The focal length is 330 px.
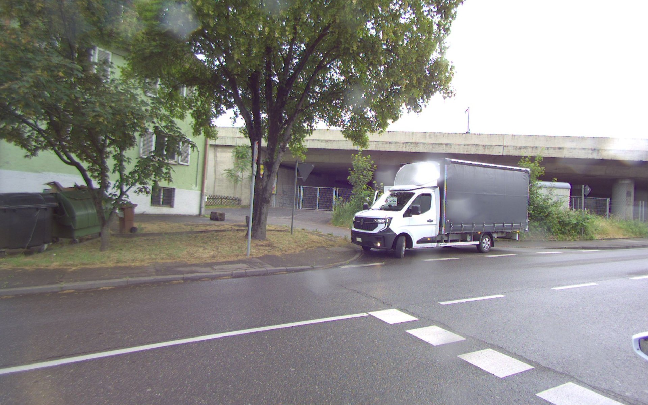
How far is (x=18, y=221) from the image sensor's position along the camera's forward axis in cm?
773

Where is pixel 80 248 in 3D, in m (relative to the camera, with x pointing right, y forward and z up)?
(-6.28, 8.50, -1.08)

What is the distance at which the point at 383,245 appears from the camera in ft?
34.1

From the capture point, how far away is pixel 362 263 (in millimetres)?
9125

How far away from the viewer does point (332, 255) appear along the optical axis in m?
9.99

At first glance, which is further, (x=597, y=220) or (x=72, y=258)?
(x=597, y=220)

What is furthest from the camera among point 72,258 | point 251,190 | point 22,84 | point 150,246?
point 251,190

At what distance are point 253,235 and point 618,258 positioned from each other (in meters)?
12.0

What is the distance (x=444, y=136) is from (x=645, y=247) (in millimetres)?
16489

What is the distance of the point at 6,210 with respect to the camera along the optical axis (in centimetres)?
754

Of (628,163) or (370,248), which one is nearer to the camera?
(370,248)

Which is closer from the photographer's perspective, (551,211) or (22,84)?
(22,84)

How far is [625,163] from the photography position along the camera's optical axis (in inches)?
1164

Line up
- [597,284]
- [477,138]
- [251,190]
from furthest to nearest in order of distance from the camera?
1. [477,138]
2. [251,190]
3. [597,284]

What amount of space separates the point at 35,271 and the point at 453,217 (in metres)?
11.4

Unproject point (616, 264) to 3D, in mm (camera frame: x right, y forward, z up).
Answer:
(8360, 9575, -1640)

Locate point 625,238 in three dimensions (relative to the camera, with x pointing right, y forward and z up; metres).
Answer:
(16.41, 18.20, -1.74)

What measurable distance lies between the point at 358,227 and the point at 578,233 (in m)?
14.8

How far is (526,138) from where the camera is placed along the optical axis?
28.4 meters

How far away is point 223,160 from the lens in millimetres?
32471

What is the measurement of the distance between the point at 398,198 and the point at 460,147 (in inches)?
836

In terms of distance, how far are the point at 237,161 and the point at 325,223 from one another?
13.5 m

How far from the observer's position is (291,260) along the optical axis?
28.8 feet
